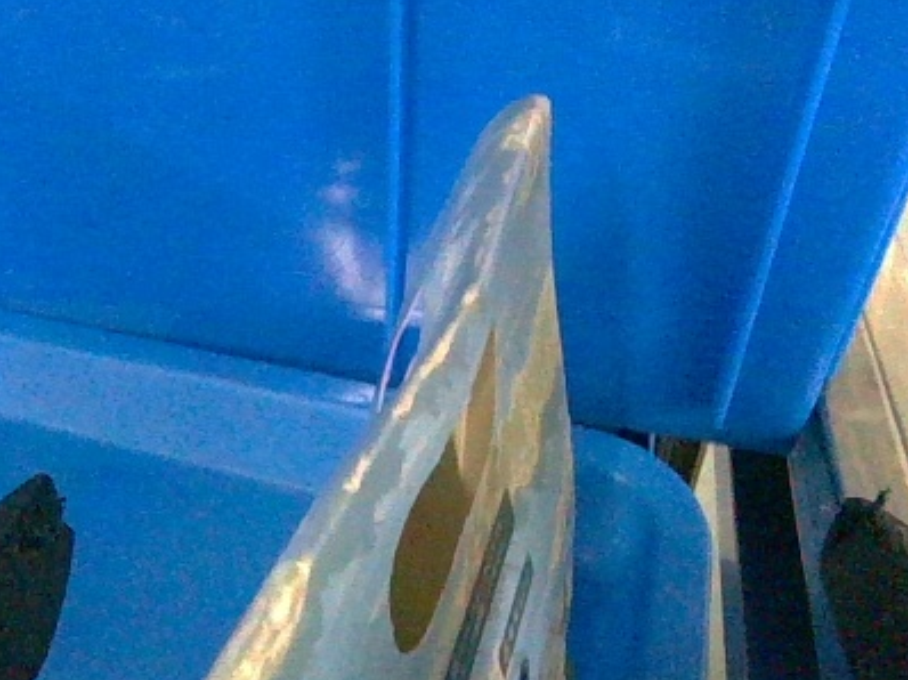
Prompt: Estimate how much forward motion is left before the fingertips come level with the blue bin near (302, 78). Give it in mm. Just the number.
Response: 160

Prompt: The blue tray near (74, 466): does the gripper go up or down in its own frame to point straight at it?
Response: down

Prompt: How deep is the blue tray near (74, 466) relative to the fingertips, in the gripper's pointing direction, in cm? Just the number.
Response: 15.2

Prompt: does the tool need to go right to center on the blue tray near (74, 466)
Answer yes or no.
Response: No.

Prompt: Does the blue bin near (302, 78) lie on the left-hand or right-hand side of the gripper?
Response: left

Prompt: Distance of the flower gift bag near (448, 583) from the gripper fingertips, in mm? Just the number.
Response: 10

